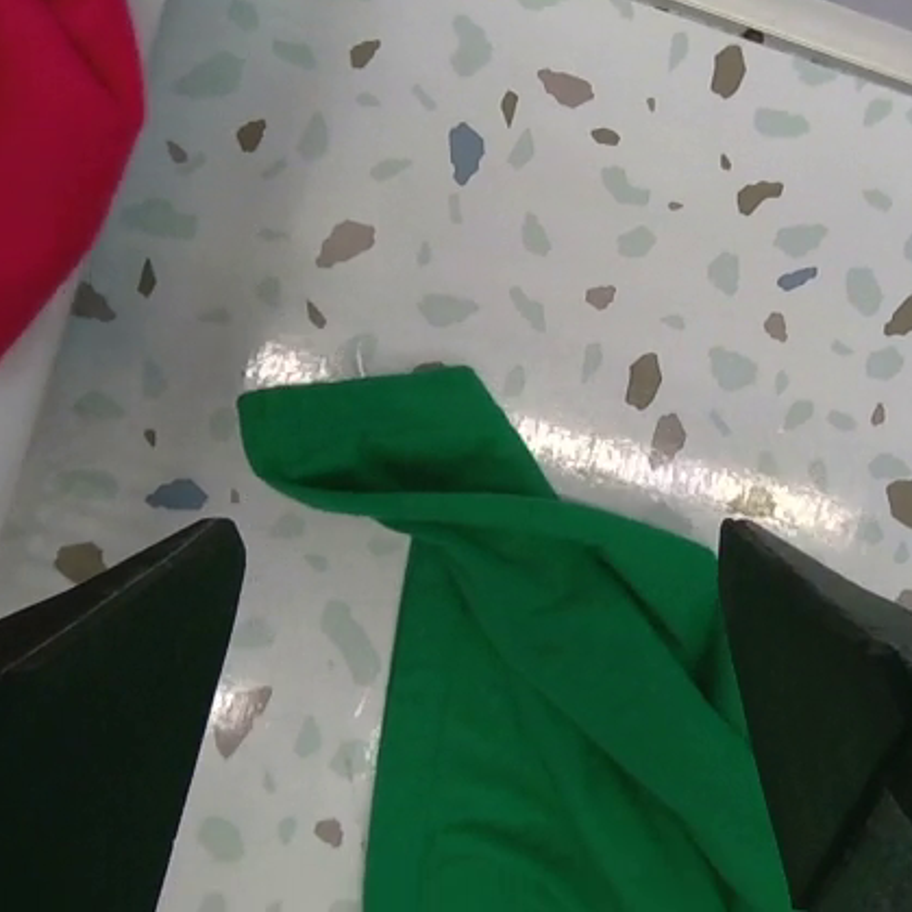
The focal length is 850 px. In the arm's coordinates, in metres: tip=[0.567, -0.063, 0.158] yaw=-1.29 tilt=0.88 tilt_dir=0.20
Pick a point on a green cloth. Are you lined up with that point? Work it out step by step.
Green cloth: pixel (569, 771)
Spot straight below the gripper: (450, 484)
Offset right in the picture ≈ 0.041 m
Offset up in the picture ≈ -0.097 m
Picture right, in the arm's axes = (cos(yaw), sin(yaw)) = (cos(-1.29), sin(-1.29)) = (0.277, -0.961)
Picture up, in the arm's axes = (-sin(yaw), cos(yaw)) = (0.961, 0.277)
Move = offset right × picture right + offset up × picture up = 0.041 × (0.277, -0.961) + (-0.097) × (0.961, 0.277) = (-0.082, -0.066) m
Goal = tip + move = (0.567, -0.063) + (-0.082, -0.066) = (0.485, -0.129) m
Distance to move = √((-0.082)² + (-0.066)²) = 0.105 m
Lined up (within 0.02 m)? 0.105 ≥ 0.02, so no
